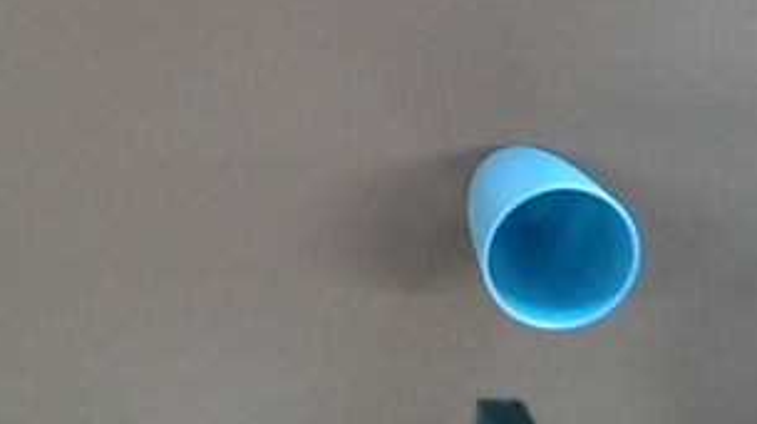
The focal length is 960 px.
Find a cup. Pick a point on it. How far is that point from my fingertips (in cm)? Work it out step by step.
Where the fingertips would meet: pixel (201, 422), depth ≈ 16.4 cm
Cup: pixel (554, 241), depth ≈ 55.2 cm
Forward = object depth − fingertip depth = 55.2 − 16.4 = 38.8 cm
Right of the fingertips ≈ 17.8 cm
Down from the fingertips ≈ 3.7 cm
Distance = √(forward² + right² + down²) = √(38.8² + 17.8² + 3.7²) = 42.8 cm
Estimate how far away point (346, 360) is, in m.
0.612
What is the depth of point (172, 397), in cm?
62.1
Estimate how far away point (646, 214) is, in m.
0.584
